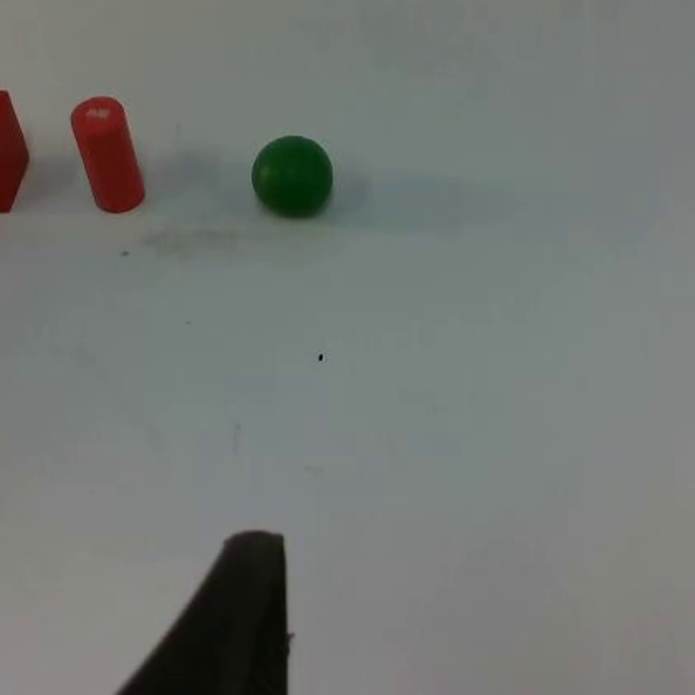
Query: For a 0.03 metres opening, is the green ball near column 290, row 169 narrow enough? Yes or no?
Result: no
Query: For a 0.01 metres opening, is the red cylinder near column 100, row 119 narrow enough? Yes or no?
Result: no
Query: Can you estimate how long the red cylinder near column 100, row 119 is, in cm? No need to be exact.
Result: 7 centimetres
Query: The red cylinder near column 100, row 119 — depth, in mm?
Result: 532 millimetres
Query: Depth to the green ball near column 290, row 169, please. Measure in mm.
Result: 540 millimetres
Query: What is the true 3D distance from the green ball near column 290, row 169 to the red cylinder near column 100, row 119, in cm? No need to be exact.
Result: 10 centimetres
